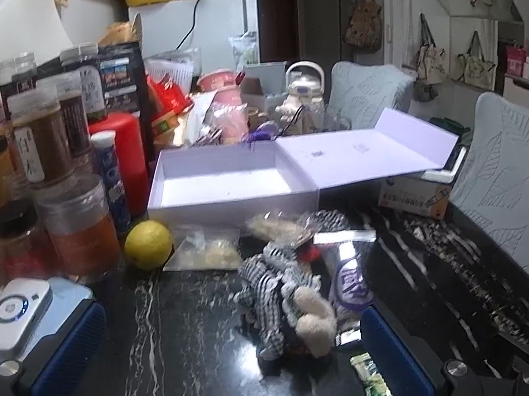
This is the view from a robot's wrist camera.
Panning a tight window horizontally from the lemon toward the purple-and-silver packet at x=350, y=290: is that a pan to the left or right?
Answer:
right
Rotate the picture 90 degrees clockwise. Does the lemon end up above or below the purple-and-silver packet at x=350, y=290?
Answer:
above
